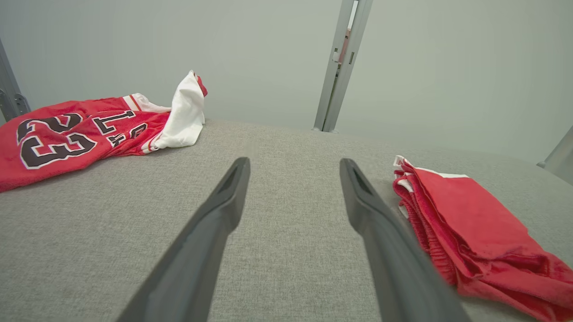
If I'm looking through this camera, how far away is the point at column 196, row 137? 13.7 in
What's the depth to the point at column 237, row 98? 28.1 in
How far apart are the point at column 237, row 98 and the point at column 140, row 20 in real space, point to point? 13.0 in
